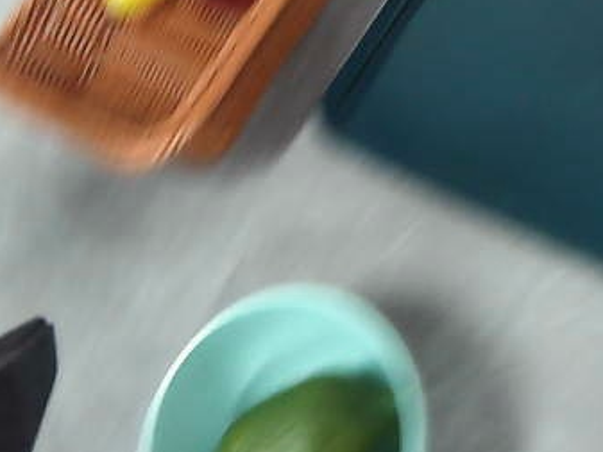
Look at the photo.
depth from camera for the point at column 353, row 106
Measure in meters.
0.445
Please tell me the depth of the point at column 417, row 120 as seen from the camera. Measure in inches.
16.6
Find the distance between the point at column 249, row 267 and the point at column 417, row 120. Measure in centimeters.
11.9
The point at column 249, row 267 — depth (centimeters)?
43.5
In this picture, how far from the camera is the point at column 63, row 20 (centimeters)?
53.6
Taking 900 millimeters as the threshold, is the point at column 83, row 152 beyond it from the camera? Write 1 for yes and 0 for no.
0
